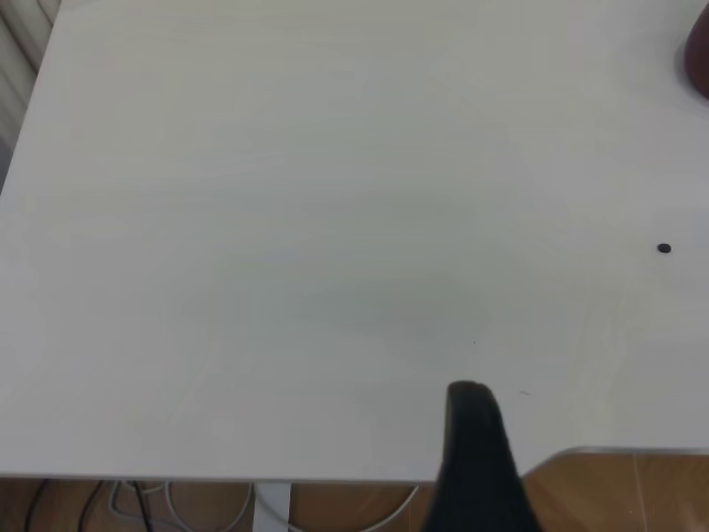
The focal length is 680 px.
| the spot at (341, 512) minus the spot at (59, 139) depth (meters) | 0.709 |
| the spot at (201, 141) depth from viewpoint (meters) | 0.579 |
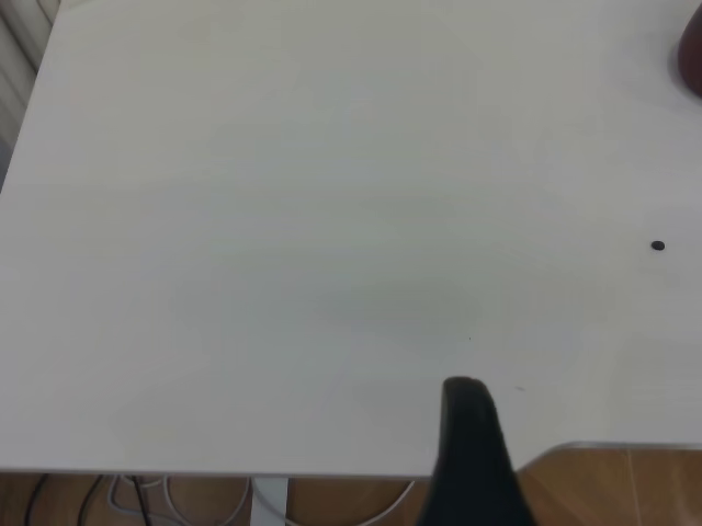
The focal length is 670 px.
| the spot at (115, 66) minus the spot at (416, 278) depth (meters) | 0.111 |
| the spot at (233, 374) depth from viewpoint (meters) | 0.483 |
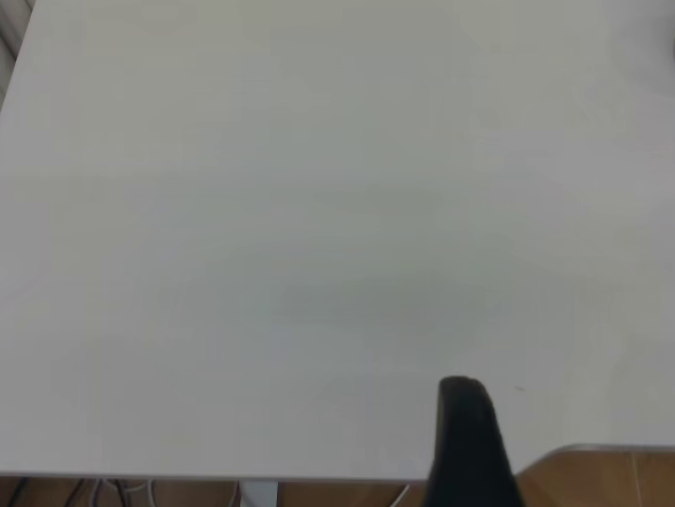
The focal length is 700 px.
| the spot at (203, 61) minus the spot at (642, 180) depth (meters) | 0.083 |
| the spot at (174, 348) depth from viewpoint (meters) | 0.494 |
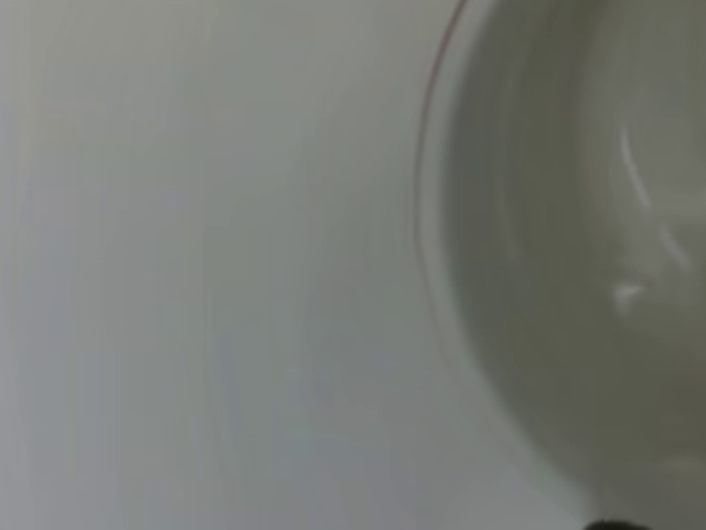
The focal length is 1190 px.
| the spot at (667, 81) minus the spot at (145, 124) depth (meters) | -0.049 |
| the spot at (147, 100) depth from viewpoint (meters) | 0.257 |
